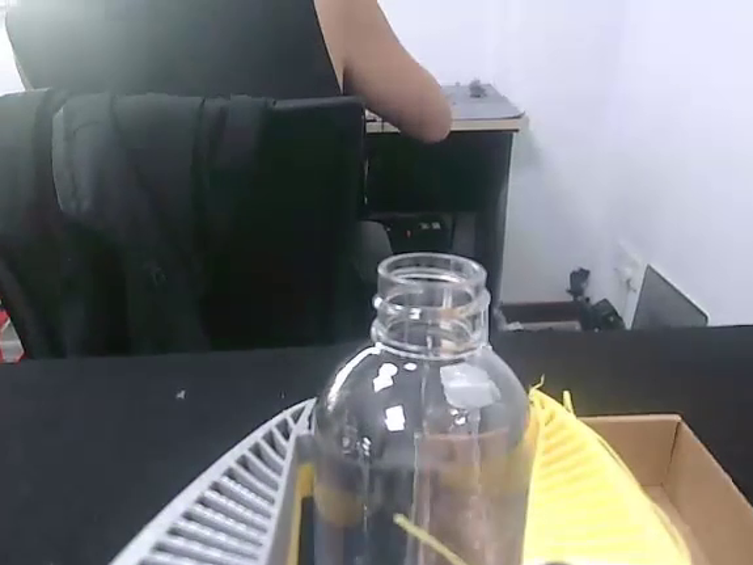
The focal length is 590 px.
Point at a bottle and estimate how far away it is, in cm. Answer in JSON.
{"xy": [426, 433], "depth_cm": 10.3}
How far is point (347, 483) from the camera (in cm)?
10.7
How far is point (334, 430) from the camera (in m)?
0.11
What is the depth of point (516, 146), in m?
1.72
